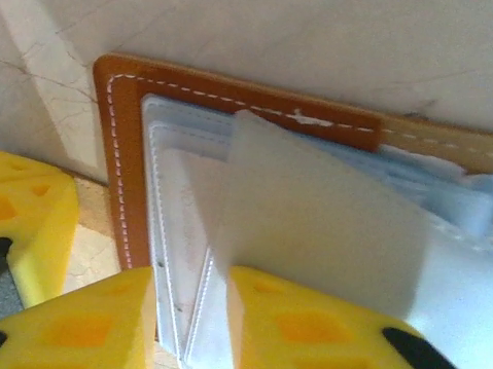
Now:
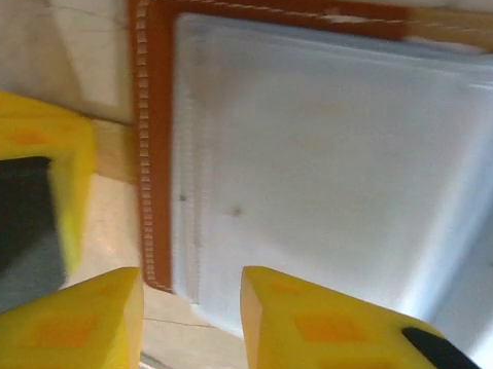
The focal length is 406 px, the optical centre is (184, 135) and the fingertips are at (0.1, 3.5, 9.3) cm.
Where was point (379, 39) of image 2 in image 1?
[348, 147]
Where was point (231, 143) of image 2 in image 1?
[199, 225]
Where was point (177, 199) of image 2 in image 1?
[156, 264]
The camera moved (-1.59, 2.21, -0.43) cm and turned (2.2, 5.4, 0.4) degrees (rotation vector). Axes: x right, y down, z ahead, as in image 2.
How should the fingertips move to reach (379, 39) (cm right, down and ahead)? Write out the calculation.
Match in image 1: (348, 147)
Lens distortion: small
With the camera's turn undone = (348, 147) rotated by (-2.2, -5.4, -0.4) degrees = (305, 161)
Shift in y = 161 − 39 = 122 px
Pixels from centre = 161 − 135 = 26 px
Depth = (focal length × move down − pixels from centre × move ahead) ÷ shift = (406 × 2.21 − 26 × (-0.43)) ÷ 122 = (897.26 − (-11.18)) ÷ 122 = 908.44 ÷ 122 = 7.4 cm
Right of the camera = (x − centre x) × depth ÷ focal length = (379 − 184) × 7.4 ÷ 406 = 3.6 cm
Down from the camera = (y − centre y) × depth ÷ focal length = (39 − 135) × 7.4 ÷ 406 = -1.7 cm
From the fingertips = (right, down, depth) − fingertips = (3.6, -1.7, 7.4) − (0.1, 3.5, 9.3) = (3.5, -5.2, -1.9) cm
Between the fingers? no
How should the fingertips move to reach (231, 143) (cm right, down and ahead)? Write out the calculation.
Match in image 1: (199, 225)
Lens distortion: small
With the camera's turn undone = (199, 225) rotated by (-2.2, -5.4, -0.4) degrees = (161, 242)
Shift in y = 242 − 143 = 99 px
Pixels from centre = 242 − 135 = 107 px
Depth = (focal length × move down − pixels from centre × move ahead) ÷ shift = (406 × 2.21 − 107 × (-0.43)) ÷ 99 = (897.26 − (-46.01)) ÷ 99 = 943.27 ÷ 99 = 9.5 cm
Right of the camera = (x − centre x) × depth ÷ focal length = (231 − 184) × 9.5 ÷ 406 = 1.1 cm
Down from the camera = (y − centre y) × depth ÷ focal length = (143 − 135) × 9.5 ÷ 406 = 0.2 cm
From the fingertips = (right, down, depth) − fingertips = (1.1, 0.2, 9.5) − (0.1, 3.5, 9.3) = (1.0, -3.3, 0.2) cm
Between the fingers? no
